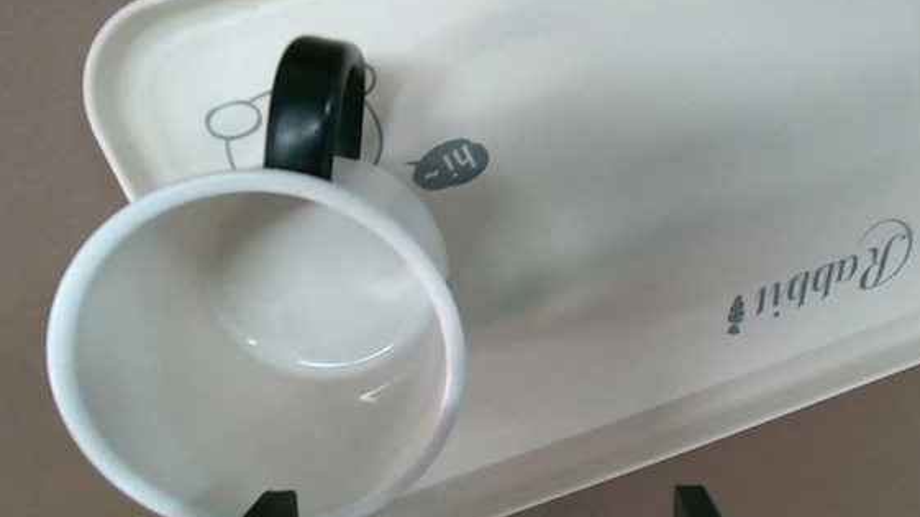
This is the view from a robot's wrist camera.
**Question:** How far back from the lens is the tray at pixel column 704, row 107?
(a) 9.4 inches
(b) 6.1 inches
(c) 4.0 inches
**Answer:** a

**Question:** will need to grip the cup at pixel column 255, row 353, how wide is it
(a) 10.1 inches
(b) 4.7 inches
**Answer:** b

